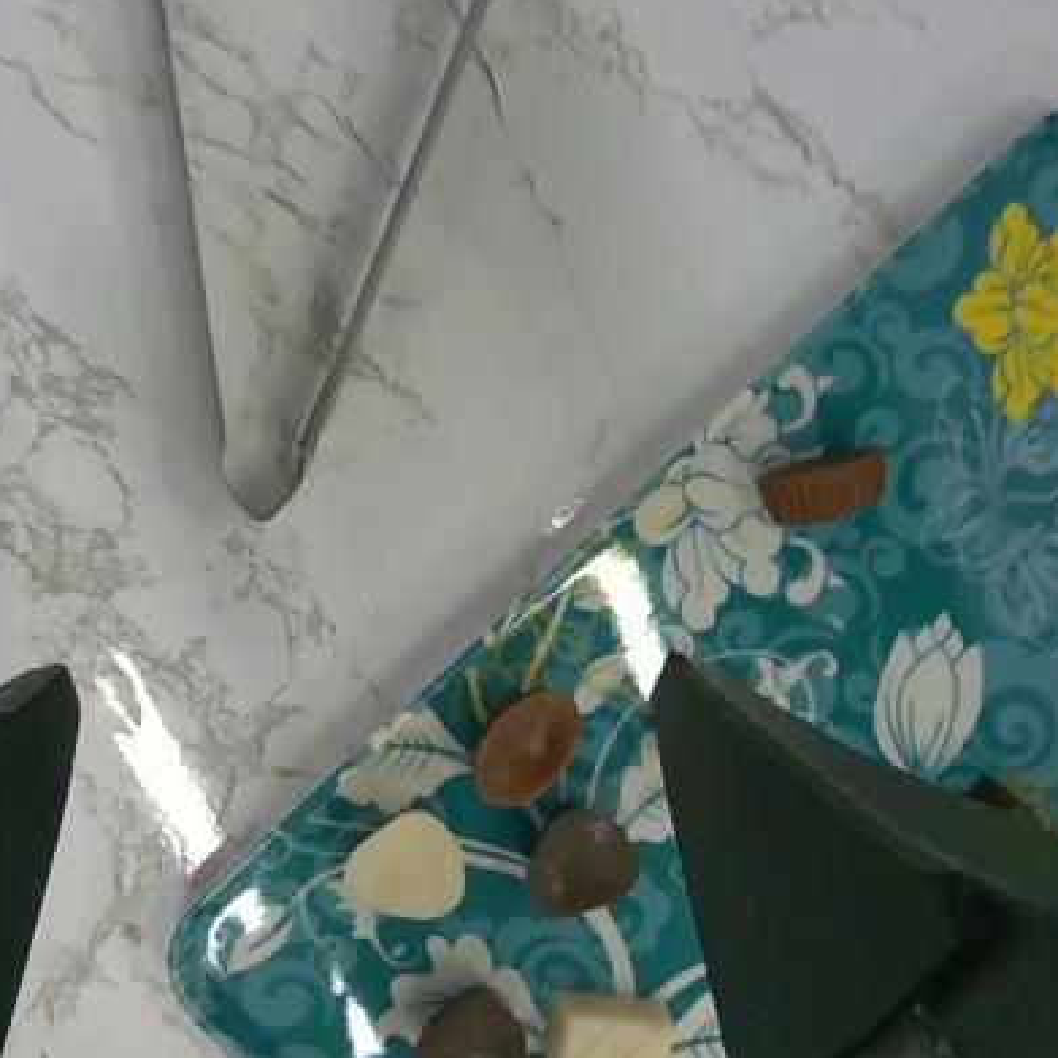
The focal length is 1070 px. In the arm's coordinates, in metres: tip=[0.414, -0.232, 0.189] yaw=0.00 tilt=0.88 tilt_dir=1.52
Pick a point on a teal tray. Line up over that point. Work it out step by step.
Teal tray: pixel (986, 623)
Going straight down, the gripper lands at: (333, 615)
Gap right in the picture ≈ 0.201 m
Gap up in the picture ≈ -0.004 m
Picture right, in the arm's axes = (cos(yaw), sin(yaw)) = (cos(0.00), sin(0.00)) = (1.000, 0.000)
Picture up, in the arm's axes = (-sin(yaw), cos(yaw)) = (0.000, 1.000)
Move = gap right × picture right + gap up × picture up = 0.201 × (1.000, 0.000) + (-0.004) × (0.000, 1.000) = (0.201, -0.004) m
Goal = tip + move = (0.414, -0.232) + (0.201, -0.004) = (0.615, -0.236) m
Length of the move = √(0.201² + (-0.004)²) = 0.201 m
Already lined up (within 0.02 m)? 0.201 ≥ 0.02, so no
